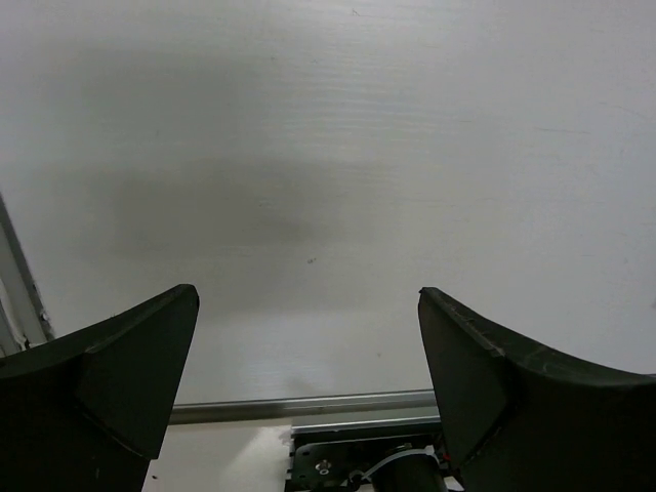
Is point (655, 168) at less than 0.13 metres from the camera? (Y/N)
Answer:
N
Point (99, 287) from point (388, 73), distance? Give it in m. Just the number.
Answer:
0.19
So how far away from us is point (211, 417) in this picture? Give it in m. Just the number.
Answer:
0.31
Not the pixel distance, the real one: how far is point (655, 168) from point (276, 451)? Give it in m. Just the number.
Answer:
0.35
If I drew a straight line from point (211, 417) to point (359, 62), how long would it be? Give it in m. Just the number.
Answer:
0.27
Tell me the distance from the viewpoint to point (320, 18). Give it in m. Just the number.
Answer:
0.17
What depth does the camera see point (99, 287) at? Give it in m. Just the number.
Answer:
0.23
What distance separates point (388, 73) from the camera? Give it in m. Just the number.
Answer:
0.18
